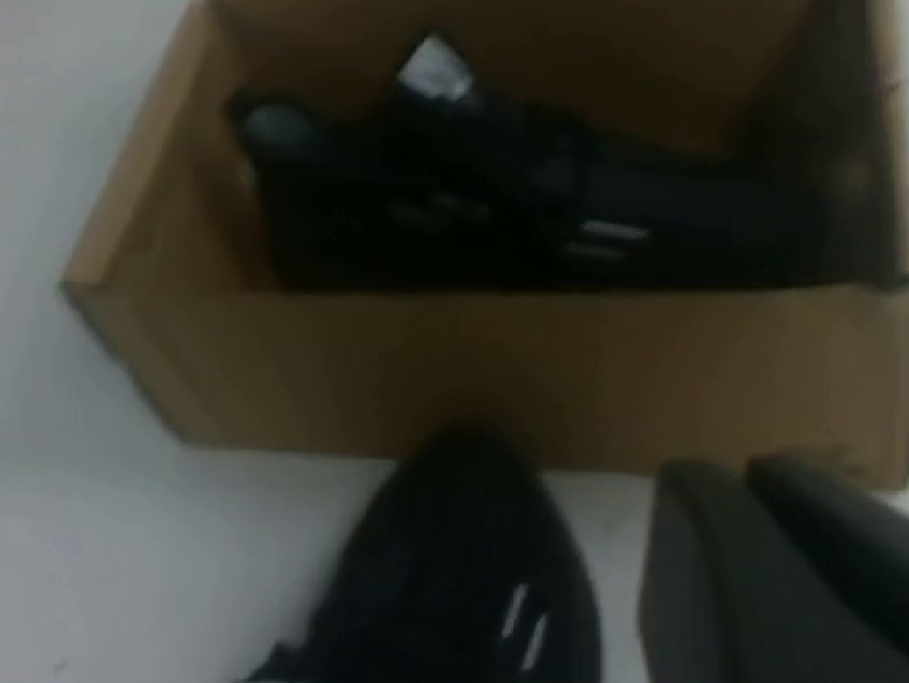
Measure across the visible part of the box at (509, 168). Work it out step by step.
Physical span ~ 32.0 cm
Edges: (115, 168), (904, 168)
Span in pixels = 904 - 115 = 789 px
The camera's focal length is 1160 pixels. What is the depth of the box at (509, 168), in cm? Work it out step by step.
Distance = focal length * physical span / span in pixels = 1160 * 32.0 / 789 = 47.0 cm
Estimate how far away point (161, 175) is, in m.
0.546
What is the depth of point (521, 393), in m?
0.459
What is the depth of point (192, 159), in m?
0.575
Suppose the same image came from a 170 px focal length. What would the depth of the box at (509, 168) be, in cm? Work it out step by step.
Distance = focal length * physical span / span in pixels = 170 * 32.0 / 789 = 6.9 cm
